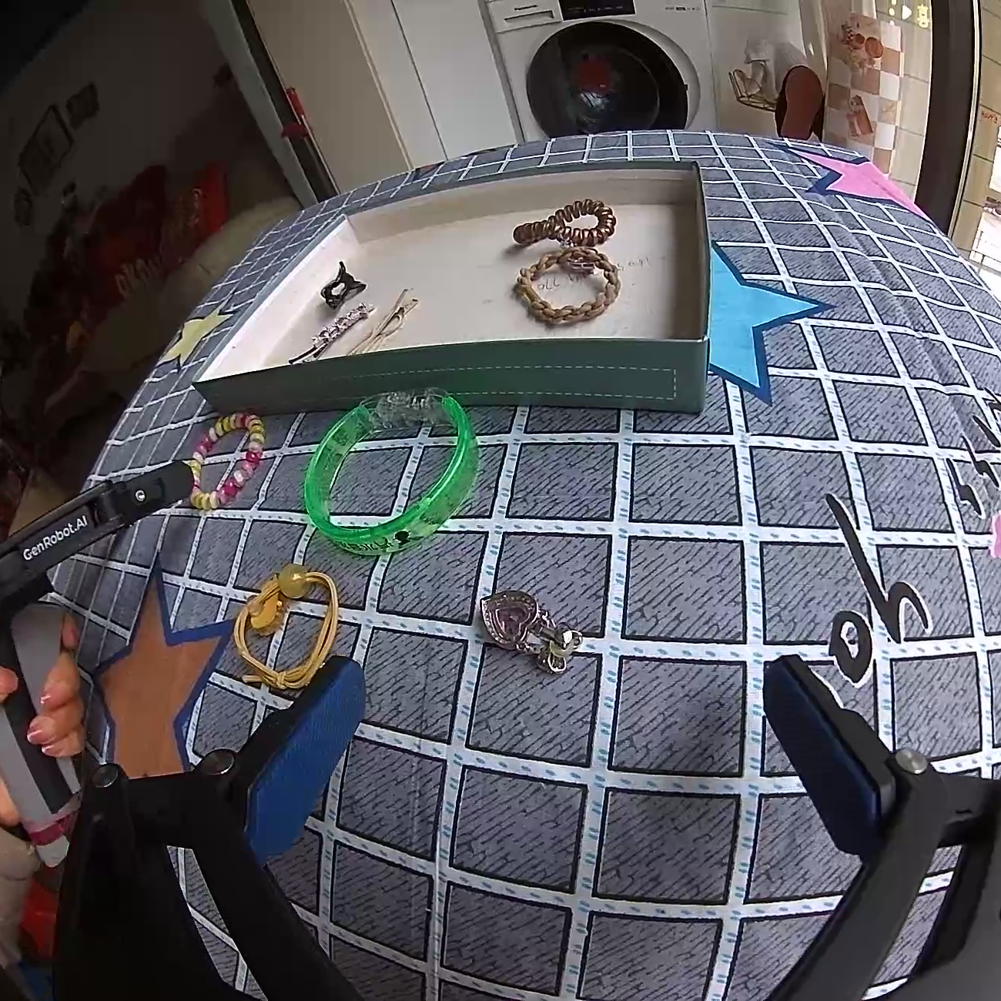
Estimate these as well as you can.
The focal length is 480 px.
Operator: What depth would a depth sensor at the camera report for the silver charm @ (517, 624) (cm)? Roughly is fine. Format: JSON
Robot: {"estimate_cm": 14}
